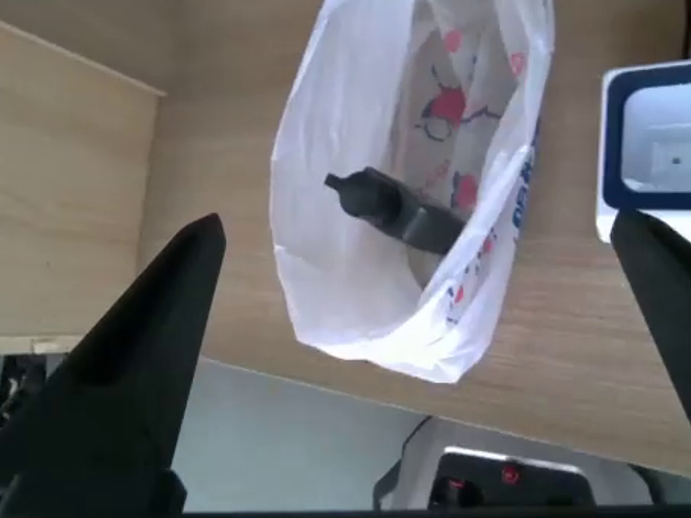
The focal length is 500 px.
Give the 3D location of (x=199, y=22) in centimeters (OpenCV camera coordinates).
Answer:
(-18.8, -30.8, 65.3)

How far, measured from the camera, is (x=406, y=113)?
440mm

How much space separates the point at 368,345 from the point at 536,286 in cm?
14.5

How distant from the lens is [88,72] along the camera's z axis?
0.596 meters

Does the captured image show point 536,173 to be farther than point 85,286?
No

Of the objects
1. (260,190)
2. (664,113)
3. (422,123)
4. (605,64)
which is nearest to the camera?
(664,113)

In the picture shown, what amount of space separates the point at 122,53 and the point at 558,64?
1.636 feet

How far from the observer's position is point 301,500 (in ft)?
4.563

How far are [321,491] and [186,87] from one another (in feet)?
3.675

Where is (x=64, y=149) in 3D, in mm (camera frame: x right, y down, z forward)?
(-318, -125, 583)

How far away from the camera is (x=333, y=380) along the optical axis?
47.7 cm

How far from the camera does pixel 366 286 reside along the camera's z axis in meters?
0.422

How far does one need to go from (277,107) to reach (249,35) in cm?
11.0

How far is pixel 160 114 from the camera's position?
674 millimetres

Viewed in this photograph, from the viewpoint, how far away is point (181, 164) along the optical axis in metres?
0.638

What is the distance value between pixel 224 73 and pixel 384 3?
0.968 ft

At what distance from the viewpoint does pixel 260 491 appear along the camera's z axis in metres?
1.467

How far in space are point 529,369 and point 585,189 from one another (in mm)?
147

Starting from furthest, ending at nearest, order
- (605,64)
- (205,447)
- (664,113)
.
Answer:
(205,447)
(605,64)
(664,113)

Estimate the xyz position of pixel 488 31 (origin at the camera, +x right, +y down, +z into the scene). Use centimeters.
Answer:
(12.0, -19.1, 40.7)

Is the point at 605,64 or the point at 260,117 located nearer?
the point at 605,64

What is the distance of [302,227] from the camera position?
1.383 feet

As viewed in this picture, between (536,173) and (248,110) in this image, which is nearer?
(536,173)
